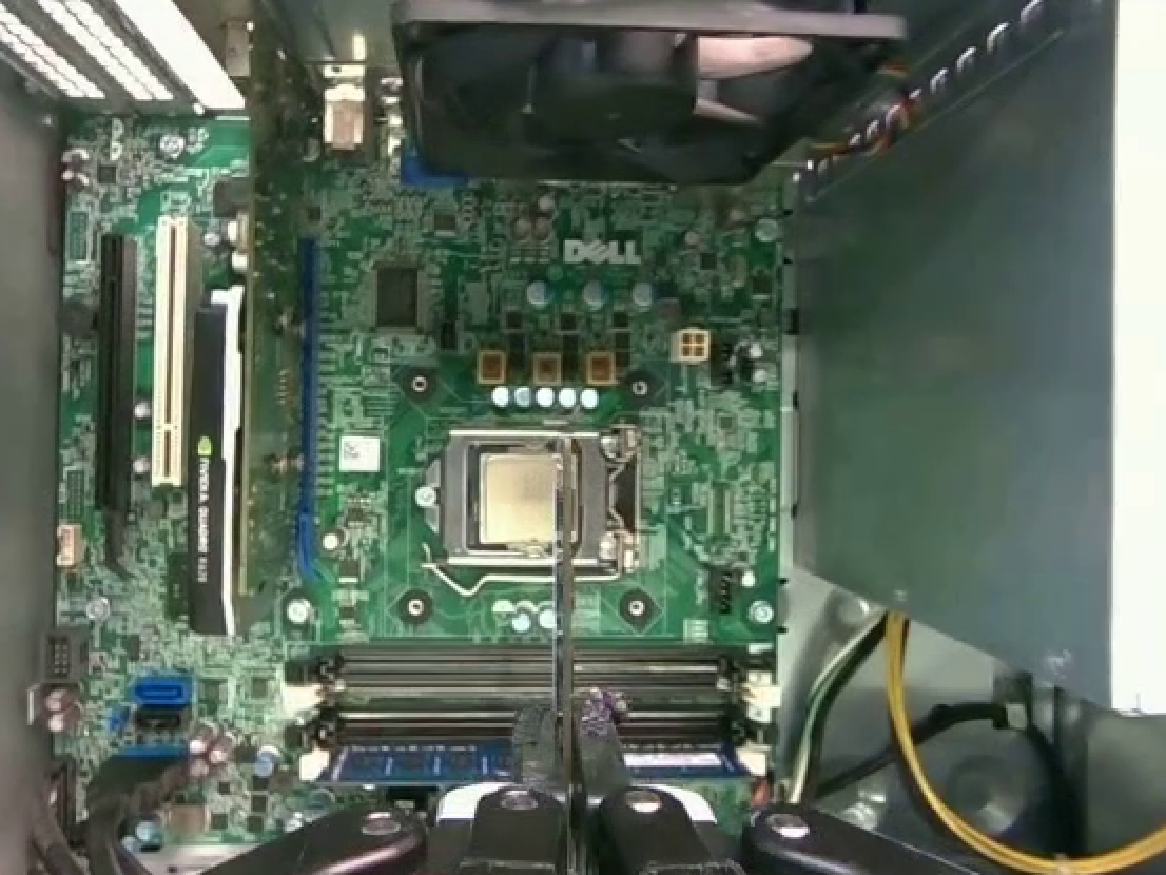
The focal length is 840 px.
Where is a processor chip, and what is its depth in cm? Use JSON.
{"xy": [517, 511], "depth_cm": 27.8}
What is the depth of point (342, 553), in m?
0.281
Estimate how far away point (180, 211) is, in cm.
27.9
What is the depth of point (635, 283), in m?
0.286
